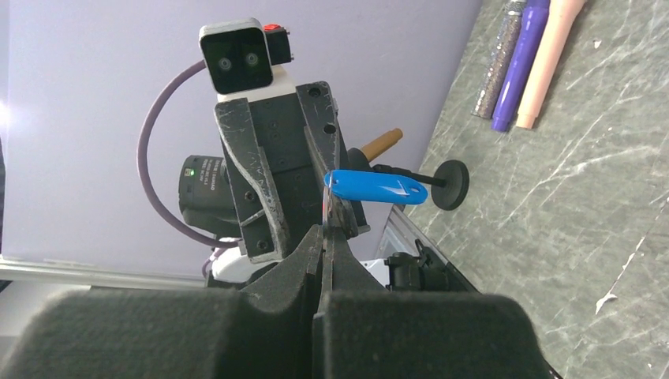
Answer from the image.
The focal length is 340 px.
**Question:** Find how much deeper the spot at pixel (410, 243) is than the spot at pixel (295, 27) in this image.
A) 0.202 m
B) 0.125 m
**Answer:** B

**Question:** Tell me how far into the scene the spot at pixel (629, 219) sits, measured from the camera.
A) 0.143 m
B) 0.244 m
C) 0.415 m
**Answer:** C

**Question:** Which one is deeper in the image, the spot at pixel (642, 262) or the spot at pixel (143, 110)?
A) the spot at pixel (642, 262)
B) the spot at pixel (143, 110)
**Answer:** B

